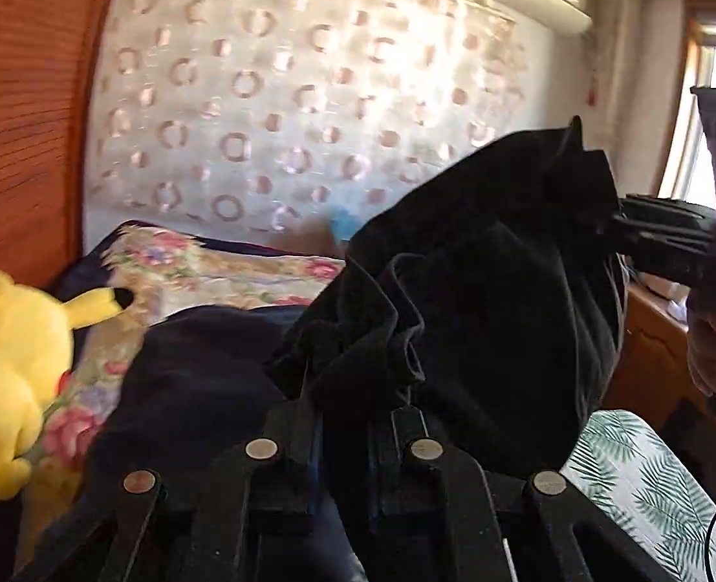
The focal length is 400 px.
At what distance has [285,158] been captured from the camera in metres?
1.813

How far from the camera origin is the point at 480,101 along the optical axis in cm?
187.7

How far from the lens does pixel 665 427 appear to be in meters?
1.113

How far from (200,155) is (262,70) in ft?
1.623

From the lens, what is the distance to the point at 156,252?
3.573 ft

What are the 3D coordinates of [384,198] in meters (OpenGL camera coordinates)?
(0.137, 0.474, -2.021)

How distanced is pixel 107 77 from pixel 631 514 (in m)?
2.221

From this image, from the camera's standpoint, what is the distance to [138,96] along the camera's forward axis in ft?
4.920

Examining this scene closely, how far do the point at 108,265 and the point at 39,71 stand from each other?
57.6 centimetres

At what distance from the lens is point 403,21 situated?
5.329 feet

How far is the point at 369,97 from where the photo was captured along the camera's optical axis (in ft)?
5.818

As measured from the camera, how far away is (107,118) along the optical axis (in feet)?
4.922

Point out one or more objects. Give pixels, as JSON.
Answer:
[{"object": "small black garment", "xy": [471, 293]}, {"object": "leaf-print sheet", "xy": [665, 500]}]

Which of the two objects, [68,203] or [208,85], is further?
[208,85]

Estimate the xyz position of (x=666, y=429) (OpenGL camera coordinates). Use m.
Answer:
(1.157, -0.525, -1.107)

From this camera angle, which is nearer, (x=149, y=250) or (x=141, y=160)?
(x=149, y=250)

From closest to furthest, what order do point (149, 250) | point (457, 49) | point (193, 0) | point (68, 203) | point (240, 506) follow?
point (240, 506), point (68, 203), point (149, 250), point (193, 0), point (457, 49)

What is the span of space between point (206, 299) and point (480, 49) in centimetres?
181.7
